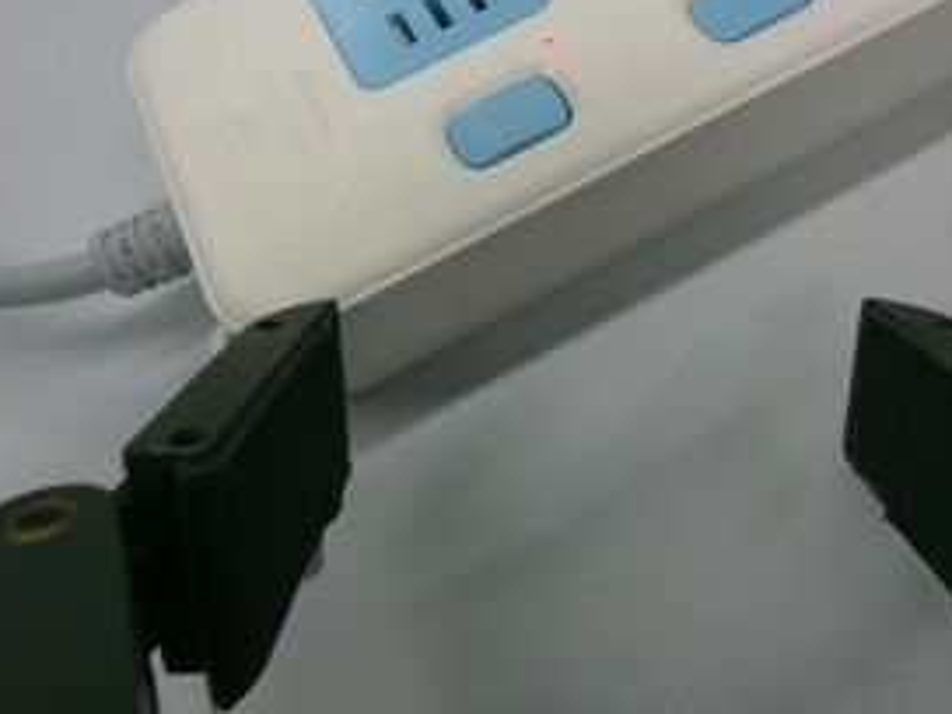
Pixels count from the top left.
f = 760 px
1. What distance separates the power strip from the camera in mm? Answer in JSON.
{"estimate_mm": 118}
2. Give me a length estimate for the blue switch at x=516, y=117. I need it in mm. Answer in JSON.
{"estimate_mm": 18}
